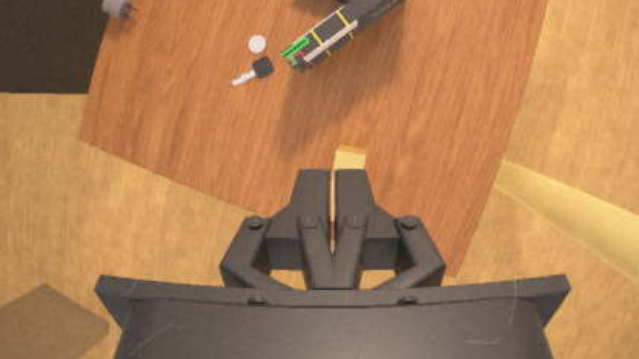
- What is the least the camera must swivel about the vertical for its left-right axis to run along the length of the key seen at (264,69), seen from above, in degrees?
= 26
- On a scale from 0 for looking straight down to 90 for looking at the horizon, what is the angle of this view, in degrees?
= 12
